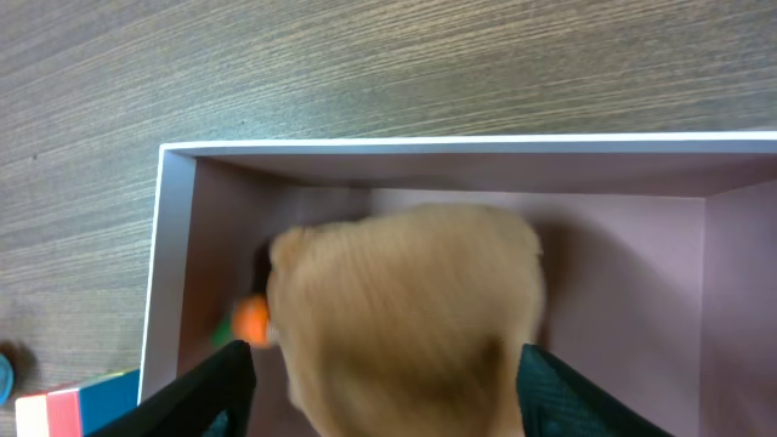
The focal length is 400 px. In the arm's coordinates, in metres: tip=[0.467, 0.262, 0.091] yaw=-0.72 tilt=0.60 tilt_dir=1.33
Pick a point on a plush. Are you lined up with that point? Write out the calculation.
Plush: pixel (406, 293)
Going straight down, the gripper lands at: (406, 342)
Error right in the image: about 0.000 m
Error up in the image: about 0.014 m
Image right, in the arm's axes = (cos(yaw), sin(yaw)) = (cos(-0.72), sin(-0.72)) = (0.752, -0.659)
Image up, in the arm's axes = (-sin(yaw), cos(yaw)) = (0.659, 0.752)
Move = error right * image right + error up * image up = 0.000 * (0.752, -0.659) + 0.014 * (0.659, 0.752) = (0.009, 0.011) m
Target = tip + move = (0.467, 0.262) + (0.009, 0.011) = (0.476, 0.273) m
Length of the move = sqrt(0.009^2 + 0.011^2) = 0.014 m
Lined up (within 0.02 m)? 0.014 < 0.02, so yes
